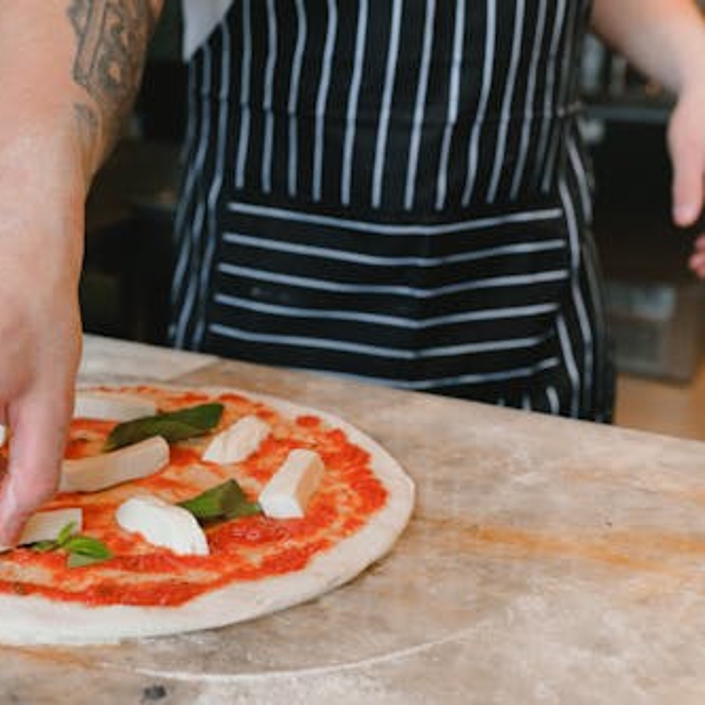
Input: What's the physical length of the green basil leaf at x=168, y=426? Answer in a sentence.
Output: The overall length of the green basil leaf at x=168, y=426 works out to 6.3 centimeters.
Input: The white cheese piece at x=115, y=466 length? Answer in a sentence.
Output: Based on the photo, the length of the white cheese piece at x=115, y=466 is estimated at 5.6 centimeters.
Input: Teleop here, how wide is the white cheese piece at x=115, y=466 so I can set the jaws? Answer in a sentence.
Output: The physical width of the white cheese piece at x=115, y=466 comes out to 1.5 centimeters.
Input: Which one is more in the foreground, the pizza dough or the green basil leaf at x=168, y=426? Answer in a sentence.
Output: Measured from the camera, the closer of the pizza dough and the green basil leaf at x=168, y=426 is the pizza dough.
